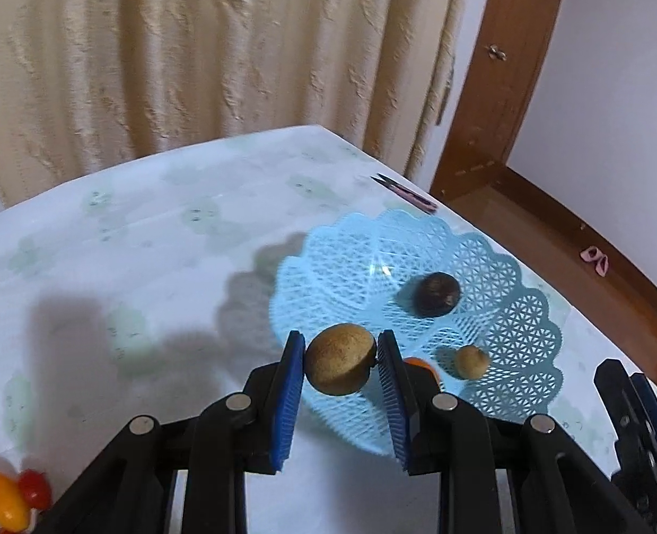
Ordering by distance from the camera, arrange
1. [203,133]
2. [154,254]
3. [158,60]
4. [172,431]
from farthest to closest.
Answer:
1. [203,133]
2. [158,60]
3. [154,254]
4. [172,431]

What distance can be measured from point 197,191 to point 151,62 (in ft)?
0.93

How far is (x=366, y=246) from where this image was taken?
10.96 inches

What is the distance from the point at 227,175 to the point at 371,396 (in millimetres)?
313

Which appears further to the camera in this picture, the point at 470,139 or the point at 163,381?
the point at 470,139

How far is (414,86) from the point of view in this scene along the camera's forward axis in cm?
80.1

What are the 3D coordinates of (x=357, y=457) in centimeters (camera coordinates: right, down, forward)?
(1.8, 12.3, 18.3)

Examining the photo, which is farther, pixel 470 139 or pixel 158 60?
pixel 470 139

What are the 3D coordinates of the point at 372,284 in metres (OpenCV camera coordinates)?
(0.038, 0.015, 0.279)

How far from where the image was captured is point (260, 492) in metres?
0.16

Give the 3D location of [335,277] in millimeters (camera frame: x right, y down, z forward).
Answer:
(5, 8, 261)

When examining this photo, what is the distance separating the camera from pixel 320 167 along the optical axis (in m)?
0.43

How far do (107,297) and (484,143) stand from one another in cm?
198.2

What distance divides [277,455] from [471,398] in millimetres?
193

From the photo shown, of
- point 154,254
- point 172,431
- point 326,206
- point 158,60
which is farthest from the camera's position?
point 158,60

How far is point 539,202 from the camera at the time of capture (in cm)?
200.6

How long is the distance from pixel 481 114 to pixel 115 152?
1.65 metres

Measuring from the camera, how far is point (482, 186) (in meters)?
2.09

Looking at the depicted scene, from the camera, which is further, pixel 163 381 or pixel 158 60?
pixel 158 60

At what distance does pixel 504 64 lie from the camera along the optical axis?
1.27 meters

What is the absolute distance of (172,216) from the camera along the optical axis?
32.2 centimetres

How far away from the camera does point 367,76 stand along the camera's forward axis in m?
0.72

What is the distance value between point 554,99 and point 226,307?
2396mm
